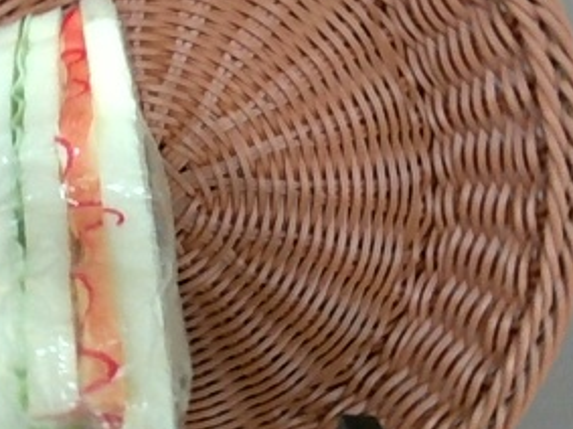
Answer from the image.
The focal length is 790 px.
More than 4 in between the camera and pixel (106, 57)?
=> yes
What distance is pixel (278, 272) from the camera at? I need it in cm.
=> Estimated at 30.0 cm.
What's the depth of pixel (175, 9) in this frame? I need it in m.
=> Approximately 0.276 m.
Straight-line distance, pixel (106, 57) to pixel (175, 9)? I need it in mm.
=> approx 48 mm
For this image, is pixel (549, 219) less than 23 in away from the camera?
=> yes
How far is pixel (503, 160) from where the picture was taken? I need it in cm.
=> 27.8 cm, roughly.
